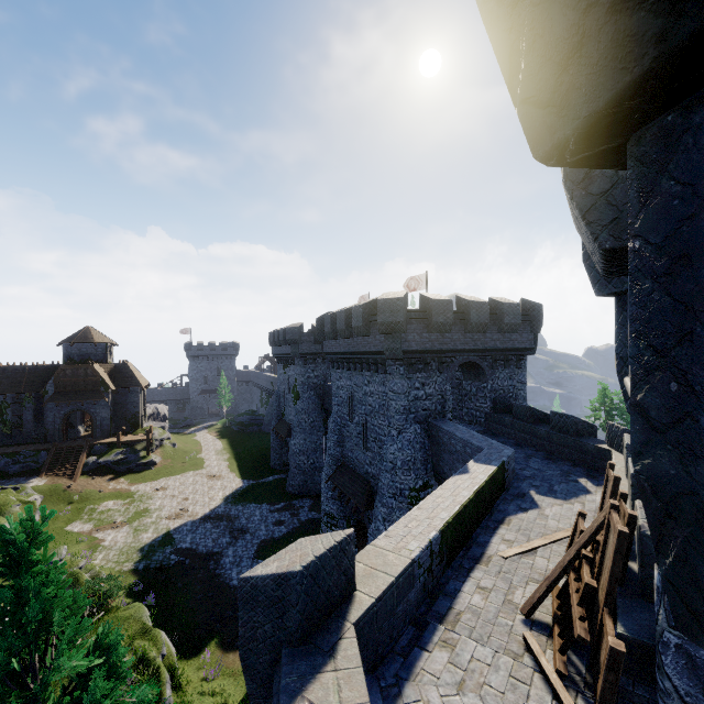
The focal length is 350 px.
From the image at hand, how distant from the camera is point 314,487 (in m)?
35.8

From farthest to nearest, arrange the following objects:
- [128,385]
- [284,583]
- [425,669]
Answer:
1. [128,385]
2. [425,669]
3. [284,583]

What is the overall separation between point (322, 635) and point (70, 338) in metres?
54.4

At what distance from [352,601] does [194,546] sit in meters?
25.8

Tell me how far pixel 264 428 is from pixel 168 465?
21405mm

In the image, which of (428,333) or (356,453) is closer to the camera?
(428,333)

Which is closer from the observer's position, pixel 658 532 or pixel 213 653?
pixel 658 532

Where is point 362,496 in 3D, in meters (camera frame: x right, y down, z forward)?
(0.62, 8.63, 21.00)

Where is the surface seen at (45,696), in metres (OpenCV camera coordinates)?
(-5.78, 6.51, 6.64)

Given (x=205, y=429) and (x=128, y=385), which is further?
(x=205, y=429)

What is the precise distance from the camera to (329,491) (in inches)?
1023

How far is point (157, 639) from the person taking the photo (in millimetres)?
14750

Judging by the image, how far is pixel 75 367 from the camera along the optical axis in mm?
42000

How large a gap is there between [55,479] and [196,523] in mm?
18123

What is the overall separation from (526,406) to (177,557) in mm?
24939

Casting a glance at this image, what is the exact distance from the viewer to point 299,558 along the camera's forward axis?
5.05m

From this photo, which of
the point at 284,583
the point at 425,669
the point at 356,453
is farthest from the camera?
the point at 356,453

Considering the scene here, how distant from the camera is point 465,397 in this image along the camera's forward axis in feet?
75.2

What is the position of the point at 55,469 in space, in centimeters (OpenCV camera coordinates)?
(-3113, 1230, 3697)

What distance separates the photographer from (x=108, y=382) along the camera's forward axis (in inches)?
1732

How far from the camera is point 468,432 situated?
1625cm

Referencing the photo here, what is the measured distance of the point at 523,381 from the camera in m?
22.4

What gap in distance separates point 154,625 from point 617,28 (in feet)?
84.3
